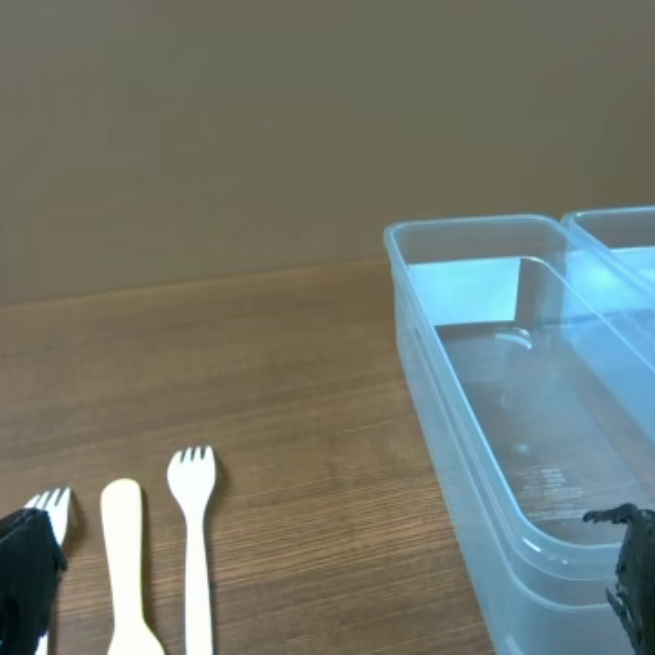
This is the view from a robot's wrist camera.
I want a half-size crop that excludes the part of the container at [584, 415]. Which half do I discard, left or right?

right

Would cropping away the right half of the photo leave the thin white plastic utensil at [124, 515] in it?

yes

